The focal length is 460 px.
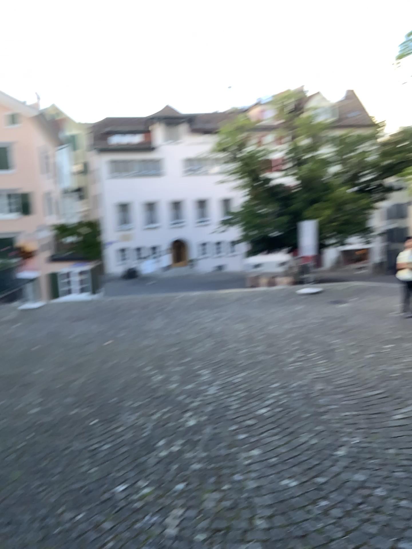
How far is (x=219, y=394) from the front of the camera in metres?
4.35

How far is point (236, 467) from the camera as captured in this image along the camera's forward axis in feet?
9.20

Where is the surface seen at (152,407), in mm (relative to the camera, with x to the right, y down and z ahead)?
(-468, 1234, 4078)

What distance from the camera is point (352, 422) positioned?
3434mm

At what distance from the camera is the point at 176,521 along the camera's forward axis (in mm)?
2273

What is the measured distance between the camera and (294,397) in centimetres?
413

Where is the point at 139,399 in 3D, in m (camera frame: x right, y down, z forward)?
(-0.62, 1.23, 4.35)

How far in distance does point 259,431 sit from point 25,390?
9.10 ft

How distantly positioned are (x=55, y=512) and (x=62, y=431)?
1.24m

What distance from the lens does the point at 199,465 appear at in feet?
9.39

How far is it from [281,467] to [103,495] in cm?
105

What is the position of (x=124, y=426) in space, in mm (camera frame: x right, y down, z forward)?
(-640, 1257, 3648)

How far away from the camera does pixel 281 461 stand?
2857mm

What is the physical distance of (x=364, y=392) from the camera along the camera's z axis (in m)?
4.12

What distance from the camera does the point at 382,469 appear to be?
8.75ft
